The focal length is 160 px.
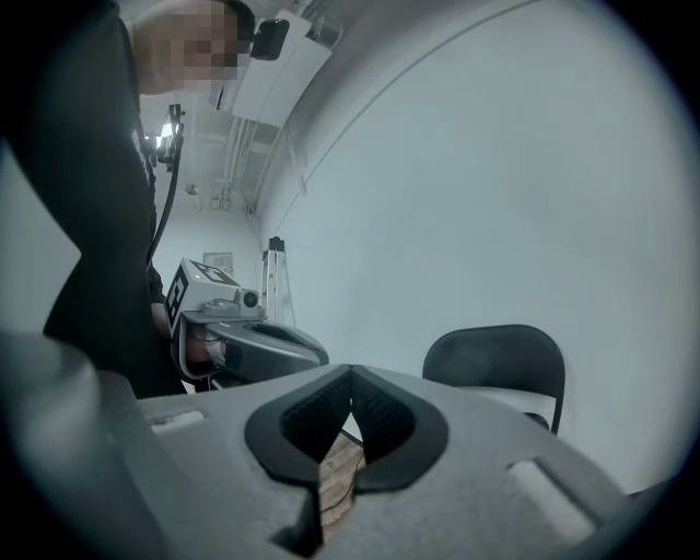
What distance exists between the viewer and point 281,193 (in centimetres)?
171.2

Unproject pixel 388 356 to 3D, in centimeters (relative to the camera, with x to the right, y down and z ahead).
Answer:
(17.0, 34.9, 72.9)

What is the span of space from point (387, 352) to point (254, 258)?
9.376 ft

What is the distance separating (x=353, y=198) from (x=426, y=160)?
43.3cm

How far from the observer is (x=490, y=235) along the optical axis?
406 mm

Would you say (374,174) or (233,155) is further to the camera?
(233,155)

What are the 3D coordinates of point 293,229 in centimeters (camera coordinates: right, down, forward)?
(-56.5, -50.7, 148.0)

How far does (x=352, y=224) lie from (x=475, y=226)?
60.3cm

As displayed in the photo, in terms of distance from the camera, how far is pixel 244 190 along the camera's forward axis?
2436 mm

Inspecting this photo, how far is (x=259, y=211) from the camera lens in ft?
8.559

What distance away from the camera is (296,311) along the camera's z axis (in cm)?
152.6

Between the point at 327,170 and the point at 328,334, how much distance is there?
3.810ft

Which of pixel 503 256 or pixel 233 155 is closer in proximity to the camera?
pixel 503 256

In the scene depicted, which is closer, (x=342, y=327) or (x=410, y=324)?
(x=410, y=324)

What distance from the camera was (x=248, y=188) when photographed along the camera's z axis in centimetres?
241.8

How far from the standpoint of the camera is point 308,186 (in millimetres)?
1228

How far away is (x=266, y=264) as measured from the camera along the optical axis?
5.491 feet
